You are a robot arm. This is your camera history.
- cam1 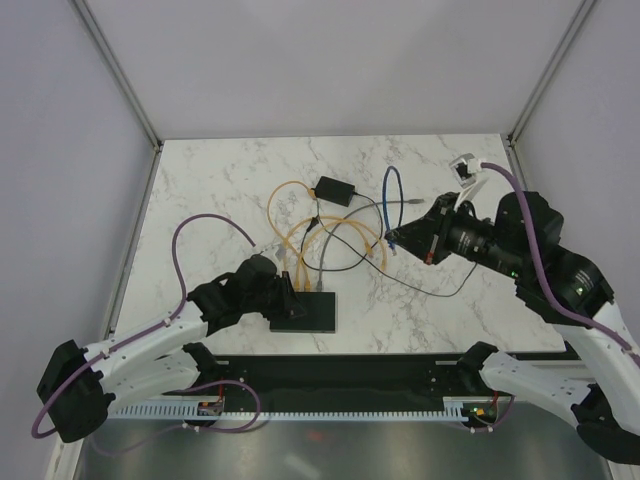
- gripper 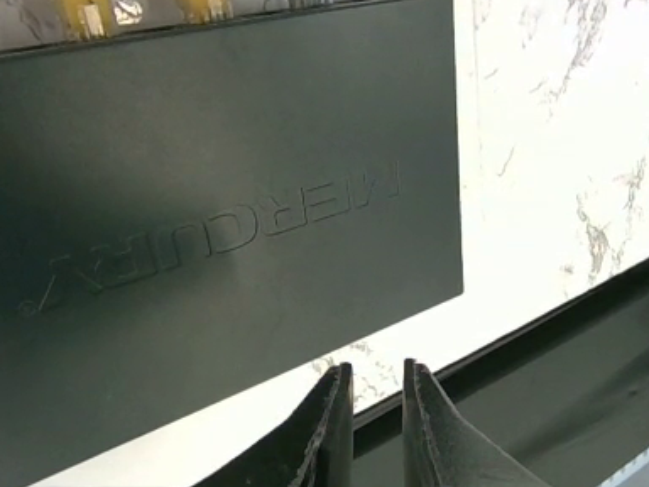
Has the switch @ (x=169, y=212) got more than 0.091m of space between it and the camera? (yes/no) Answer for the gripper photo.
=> Yes
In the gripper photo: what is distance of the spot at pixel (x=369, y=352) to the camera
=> 0.250m
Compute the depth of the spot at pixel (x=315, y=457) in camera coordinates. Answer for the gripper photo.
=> 0.097m
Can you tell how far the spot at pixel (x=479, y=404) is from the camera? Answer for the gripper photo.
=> 0.290m
